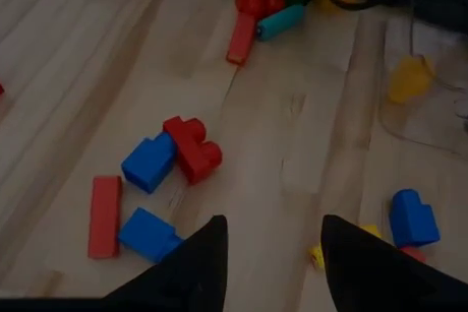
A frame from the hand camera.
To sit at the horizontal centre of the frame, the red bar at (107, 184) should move right.
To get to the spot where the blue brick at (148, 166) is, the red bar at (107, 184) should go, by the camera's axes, 4 centimeters right, 2 centimeters up and 0 centimeters back.
